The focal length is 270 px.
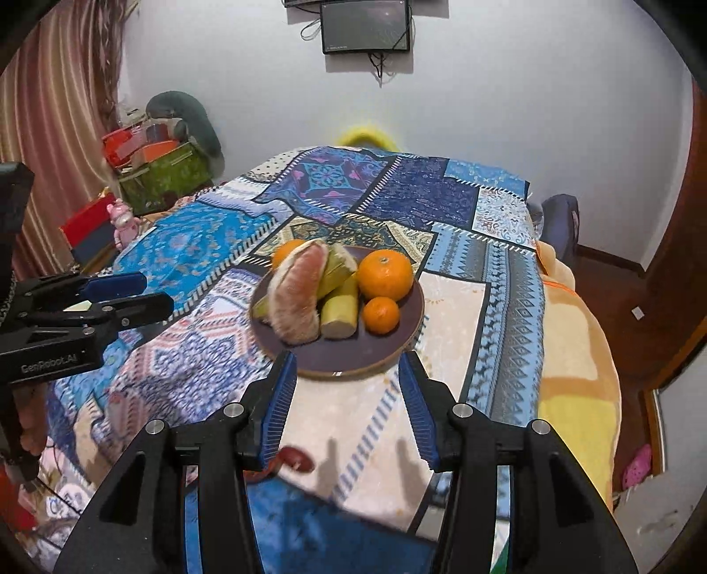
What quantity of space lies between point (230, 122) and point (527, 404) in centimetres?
173.1

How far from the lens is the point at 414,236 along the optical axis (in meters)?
0.425

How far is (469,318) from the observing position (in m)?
0.288

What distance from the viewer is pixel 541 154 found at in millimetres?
980

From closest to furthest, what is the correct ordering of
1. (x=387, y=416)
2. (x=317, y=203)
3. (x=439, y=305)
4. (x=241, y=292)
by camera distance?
(x=387, y=416)
(x=439, y=305)
(x=241, y=292)
(x=317, y=203)

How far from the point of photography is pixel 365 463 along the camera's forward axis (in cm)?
19.0

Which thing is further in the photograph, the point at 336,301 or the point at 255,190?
the point at 255,190

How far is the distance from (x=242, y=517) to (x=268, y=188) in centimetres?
56.5

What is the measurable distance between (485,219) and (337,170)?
32.7cm

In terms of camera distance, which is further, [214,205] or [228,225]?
[214,205]

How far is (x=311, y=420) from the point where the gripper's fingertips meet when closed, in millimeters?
119

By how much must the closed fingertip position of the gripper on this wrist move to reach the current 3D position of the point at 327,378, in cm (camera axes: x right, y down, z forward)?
(-1.8, 4.4, 11.8)

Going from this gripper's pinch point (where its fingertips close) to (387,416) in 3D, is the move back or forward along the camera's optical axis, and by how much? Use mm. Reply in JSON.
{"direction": "forward", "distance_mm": 92}

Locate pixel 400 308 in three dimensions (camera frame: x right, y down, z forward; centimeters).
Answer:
(6.0, 1.8, 29.8)

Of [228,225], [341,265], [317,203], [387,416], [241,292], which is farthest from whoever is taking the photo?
[317,203]

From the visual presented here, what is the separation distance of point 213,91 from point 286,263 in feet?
5.241

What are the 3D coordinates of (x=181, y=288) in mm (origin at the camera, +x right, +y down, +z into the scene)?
(-233, -5, 340)

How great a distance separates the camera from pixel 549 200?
1.059 m

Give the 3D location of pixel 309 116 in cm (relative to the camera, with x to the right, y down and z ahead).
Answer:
(-18.6, -89.8, 118.2)

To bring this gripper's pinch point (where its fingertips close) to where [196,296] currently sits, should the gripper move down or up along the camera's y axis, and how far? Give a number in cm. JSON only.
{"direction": "up", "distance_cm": 3.1}

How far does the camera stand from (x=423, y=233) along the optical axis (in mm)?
428

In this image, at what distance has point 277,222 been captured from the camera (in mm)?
437

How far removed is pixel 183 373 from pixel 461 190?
555 millimetres

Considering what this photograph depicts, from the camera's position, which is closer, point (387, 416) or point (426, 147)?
point (387, 416)

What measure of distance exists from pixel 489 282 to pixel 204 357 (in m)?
0.357

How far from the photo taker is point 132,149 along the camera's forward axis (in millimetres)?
1025

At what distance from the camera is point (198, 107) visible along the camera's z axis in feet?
3.639
